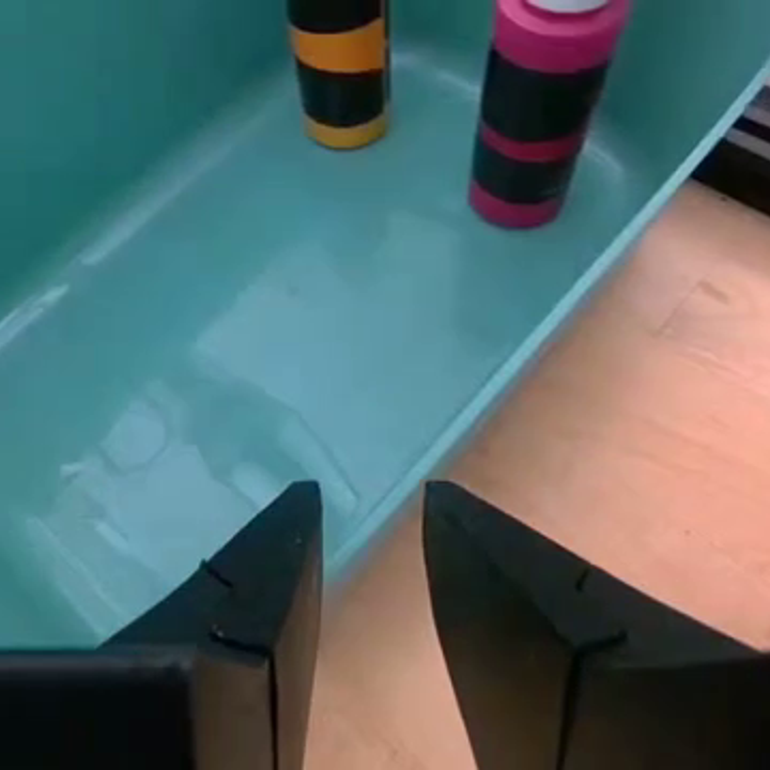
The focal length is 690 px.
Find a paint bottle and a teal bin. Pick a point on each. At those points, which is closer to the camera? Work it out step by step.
Paint bottle: pixel (559, 35), depth ≈ 17.3 cm
Teal bin: pixel (45, 309), depth ≈ 24.6 cm
Comparison: 17.3 < 24.6
Closer to the camera: paint bottle
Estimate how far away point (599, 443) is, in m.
0.20
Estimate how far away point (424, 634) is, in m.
0.18
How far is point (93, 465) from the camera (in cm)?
21.7
